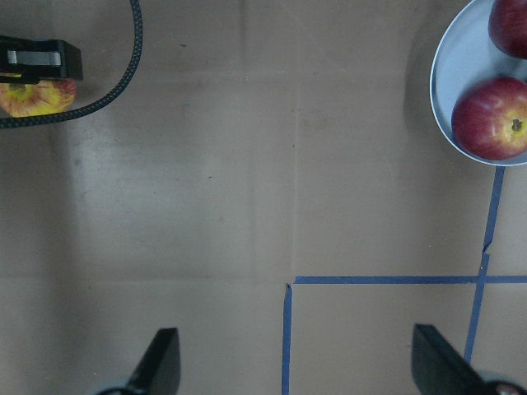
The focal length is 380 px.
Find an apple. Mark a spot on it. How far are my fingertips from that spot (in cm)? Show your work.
Where the fingertips would meet: pixel (294, 337), depth: about 16.0 cm
Apple: pixel (489, 115), depth: about 34.7 cm
Ahead = object depth - fingertip depth = 34.7 - 16.0 = 18.7 cm
Right of the fingertips: about 19.1 cm
Down from the fingertips: about -13.3 cm
Straight-line distance = sqrt(ahead^2 + right^2 + down^2) = sqrt(18.7^2 + 19.1^2 + (-13.3)^2) = 29.9 cm
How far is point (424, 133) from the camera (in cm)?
41.6
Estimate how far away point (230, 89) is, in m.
0.40
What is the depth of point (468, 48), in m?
0.39
